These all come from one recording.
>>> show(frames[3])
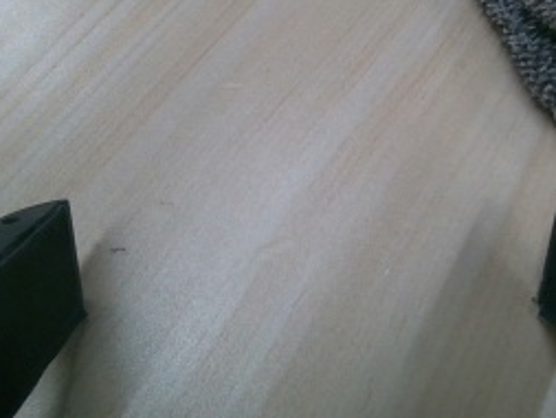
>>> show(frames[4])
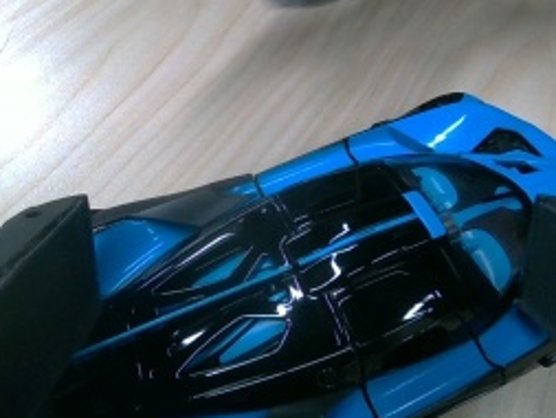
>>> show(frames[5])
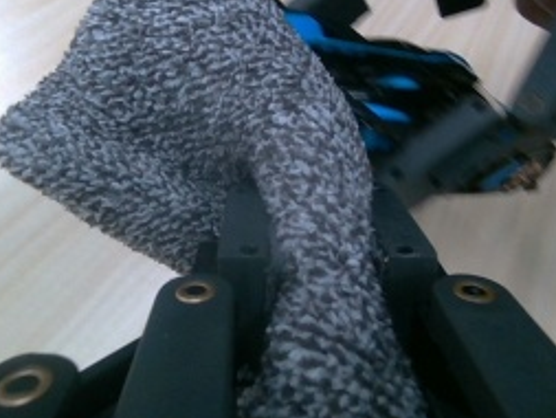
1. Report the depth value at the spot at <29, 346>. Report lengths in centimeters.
18.9 centimeters
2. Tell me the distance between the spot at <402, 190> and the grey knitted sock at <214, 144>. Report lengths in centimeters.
5.8 centimeters
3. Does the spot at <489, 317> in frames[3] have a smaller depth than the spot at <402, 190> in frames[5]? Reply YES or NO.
YES
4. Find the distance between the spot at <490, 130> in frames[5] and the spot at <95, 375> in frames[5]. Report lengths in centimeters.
10.9 centimeters
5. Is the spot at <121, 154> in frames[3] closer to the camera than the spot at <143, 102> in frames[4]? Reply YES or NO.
YES
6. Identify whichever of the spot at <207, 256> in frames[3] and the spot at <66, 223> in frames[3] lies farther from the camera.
the spot at <207, 256> in frames[3]
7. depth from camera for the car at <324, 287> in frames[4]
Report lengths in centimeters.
9.3 centimeters
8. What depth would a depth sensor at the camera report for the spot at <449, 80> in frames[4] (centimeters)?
17.0 centimeters
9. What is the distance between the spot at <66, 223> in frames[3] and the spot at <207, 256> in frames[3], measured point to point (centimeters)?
3.3 centimeters
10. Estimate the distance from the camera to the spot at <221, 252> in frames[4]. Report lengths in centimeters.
9.8 centimeters
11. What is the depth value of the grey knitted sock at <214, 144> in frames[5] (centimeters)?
9.5 centimeters
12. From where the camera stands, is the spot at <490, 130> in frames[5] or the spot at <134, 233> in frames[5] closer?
the spot at <134, 233> in frames[5]
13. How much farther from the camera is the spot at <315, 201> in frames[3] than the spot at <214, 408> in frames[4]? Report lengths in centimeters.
2.7 centimeters
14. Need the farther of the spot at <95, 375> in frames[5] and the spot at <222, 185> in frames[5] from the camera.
the spot at <222, 185> in frames[5]
